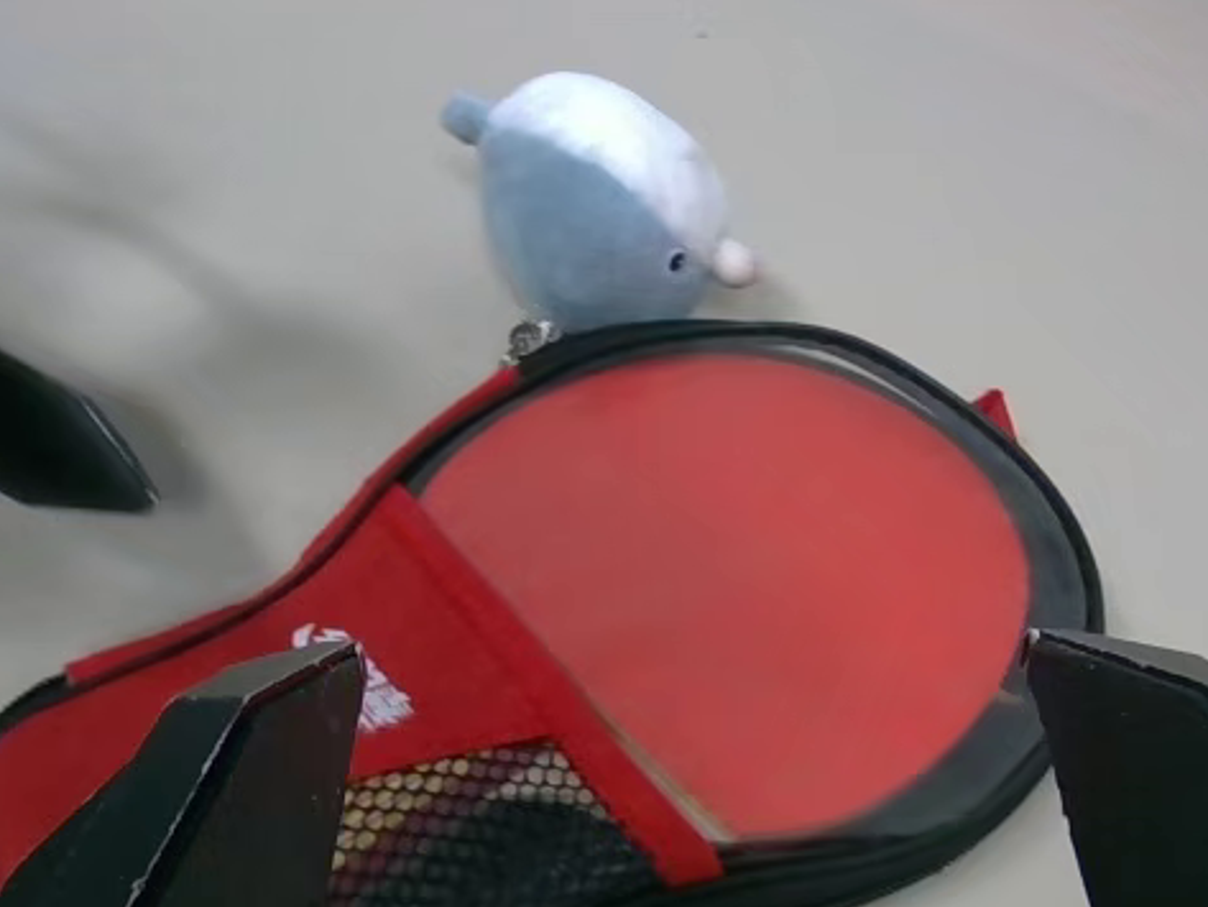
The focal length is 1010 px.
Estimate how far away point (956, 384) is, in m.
0.273
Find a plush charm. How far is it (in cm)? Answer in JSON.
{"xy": [604, 200], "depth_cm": 23.2}
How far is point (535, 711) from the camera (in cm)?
19.6
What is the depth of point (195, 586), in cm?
22.7
